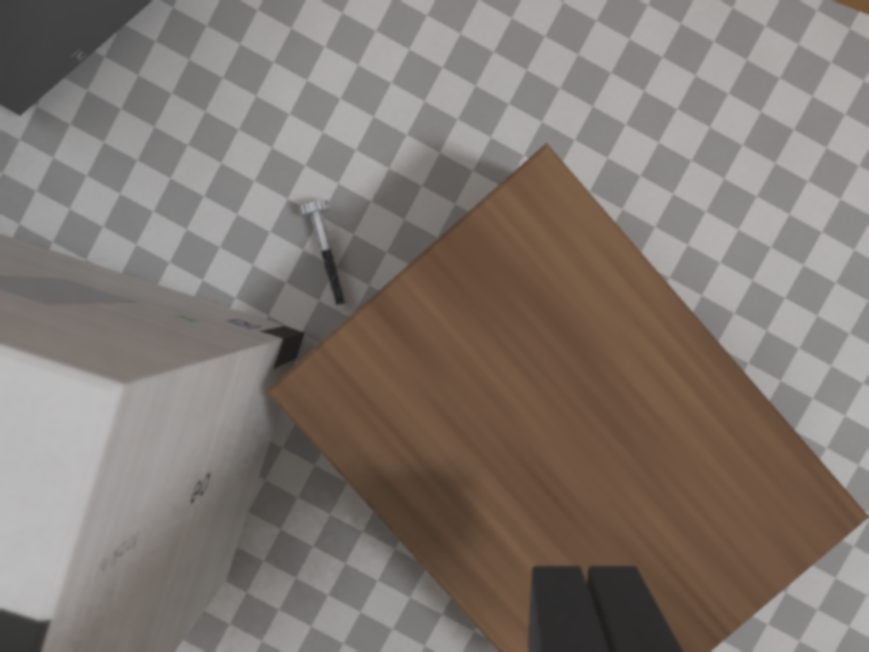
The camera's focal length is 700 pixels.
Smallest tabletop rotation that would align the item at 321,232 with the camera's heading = 14 degrees
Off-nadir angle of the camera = 3 degrees
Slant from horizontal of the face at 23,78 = 76 degrees
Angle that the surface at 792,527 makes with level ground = 0 degrees
